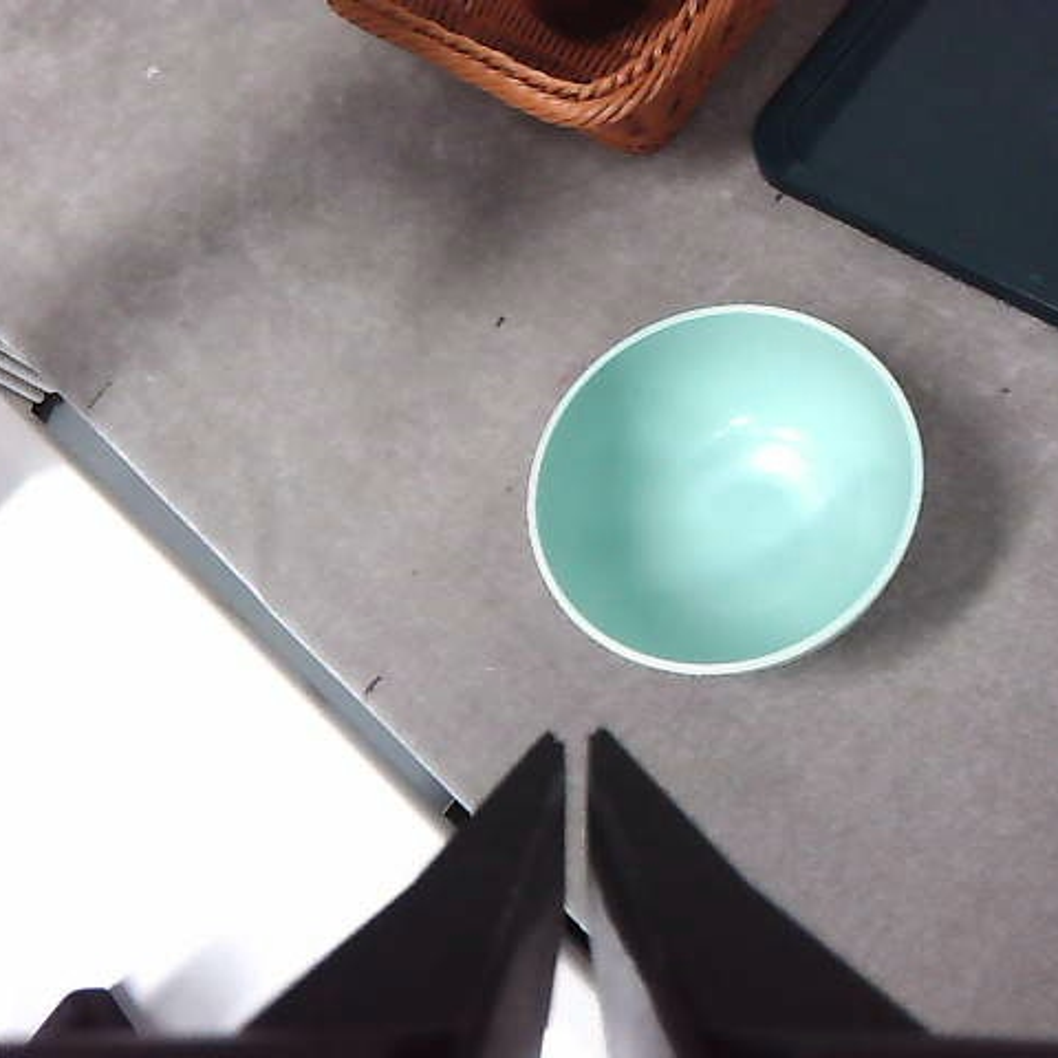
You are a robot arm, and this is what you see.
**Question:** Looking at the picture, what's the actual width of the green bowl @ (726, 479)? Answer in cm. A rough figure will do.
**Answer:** 12 cm

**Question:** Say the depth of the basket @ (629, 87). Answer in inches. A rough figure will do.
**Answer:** 14 in

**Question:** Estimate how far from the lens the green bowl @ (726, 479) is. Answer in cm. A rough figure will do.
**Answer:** 36 cm

